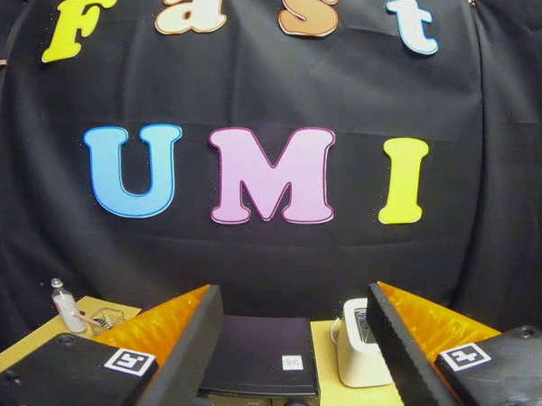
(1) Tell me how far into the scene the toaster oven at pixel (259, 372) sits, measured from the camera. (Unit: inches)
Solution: 13.9
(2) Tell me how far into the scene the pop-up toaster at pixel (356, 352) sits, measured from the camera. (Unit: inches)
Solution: 17.3
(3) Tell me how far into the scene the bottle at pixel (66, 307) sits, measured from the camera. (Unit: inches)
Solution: 23.7
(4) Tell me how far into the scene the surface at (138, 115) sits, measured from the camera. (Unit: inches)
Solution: 32.2
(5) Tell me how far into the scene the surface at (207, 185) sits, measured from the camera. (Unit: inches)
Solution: 33.9
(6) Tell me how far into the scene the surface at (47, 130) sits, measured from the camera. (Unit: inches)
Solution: 31.1
